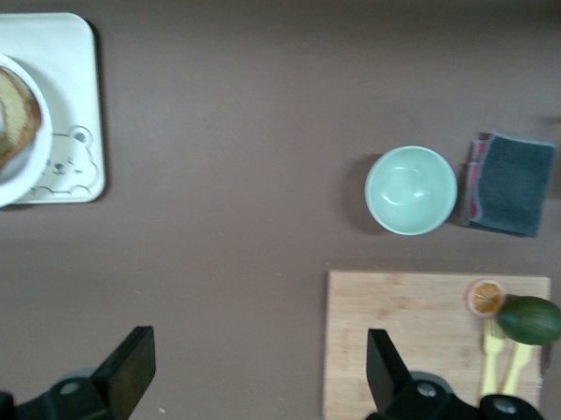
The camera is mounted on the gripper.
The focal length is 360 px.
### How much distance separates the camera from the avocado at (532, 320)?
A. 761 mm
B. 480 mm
B

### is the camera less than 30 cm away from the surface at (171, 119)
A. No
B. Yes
A

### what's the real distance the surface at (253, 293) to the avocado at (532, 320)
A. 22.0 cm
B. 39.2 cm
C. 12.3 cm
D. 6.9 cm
B

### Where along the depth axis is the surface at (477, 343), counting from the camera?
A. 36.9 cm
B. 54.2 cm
B

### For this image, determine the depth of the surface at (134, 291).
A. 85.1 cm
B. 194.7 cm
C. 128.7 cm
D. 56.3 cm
D

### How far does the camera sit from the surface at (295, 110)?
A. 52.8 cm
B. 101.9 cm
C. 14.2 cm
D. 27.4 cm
A

